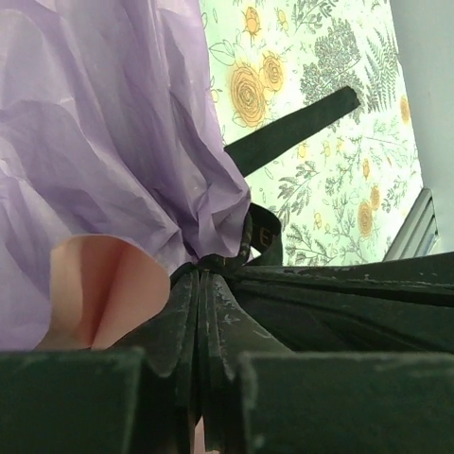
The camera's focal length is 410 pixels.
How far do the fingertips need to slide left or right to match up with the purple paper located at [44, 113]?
0.054 metres to the left

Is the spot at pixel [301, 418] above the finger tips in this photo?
no

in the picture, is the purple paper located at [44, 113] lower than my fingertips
no

